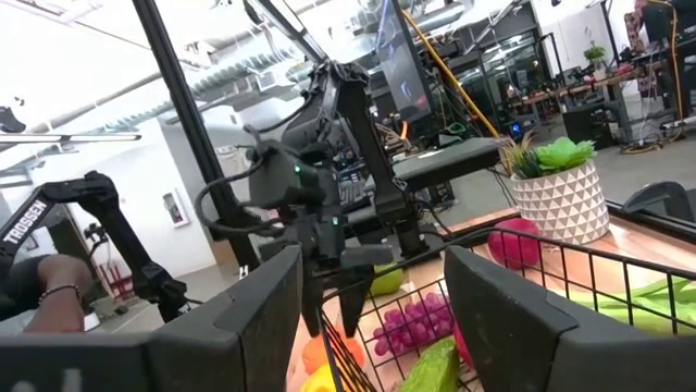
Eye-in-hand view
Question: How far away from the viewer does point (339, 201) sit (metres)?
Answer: 0.472

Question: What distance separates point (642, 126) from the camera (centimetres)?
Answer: 377.6

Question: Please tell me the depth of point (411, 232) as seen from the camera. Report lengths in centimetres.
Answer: 75.6

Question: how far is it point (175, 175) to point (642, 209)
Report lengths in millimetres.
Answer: 4773

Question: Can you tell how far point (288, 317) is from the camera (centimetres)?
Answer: 8.6

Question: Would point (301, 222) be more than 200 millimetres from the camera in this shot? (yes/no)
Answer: Yes

